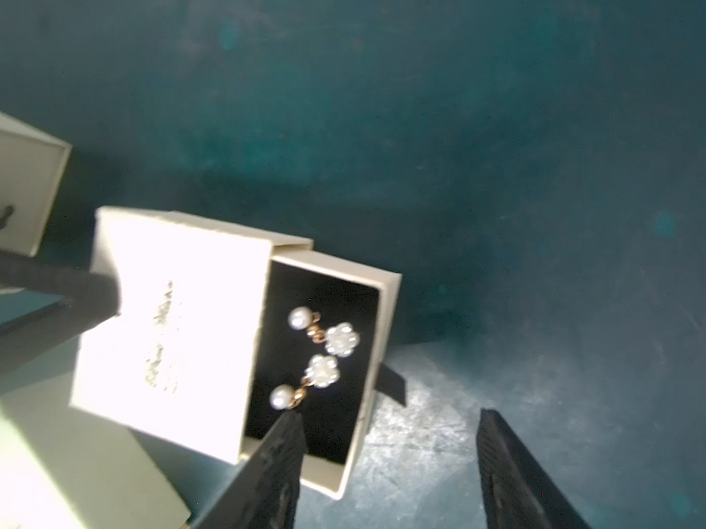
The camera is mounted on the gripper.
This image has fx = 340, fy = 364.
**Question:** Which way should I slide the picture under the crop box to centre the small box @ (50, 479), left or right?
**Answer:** right

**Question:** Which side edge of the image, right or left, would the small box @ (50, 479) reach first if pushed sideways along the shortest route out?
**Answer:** left

